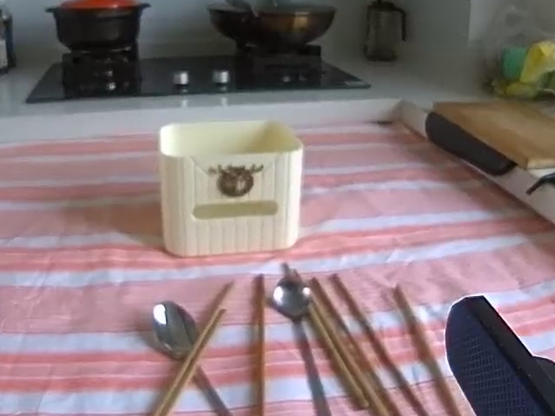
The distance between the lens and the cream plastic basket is 23.4 inches.
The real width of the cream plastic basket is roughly 6.1 inches.
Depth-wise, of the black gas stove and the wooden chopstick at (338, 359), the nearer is the wooden chopstick.
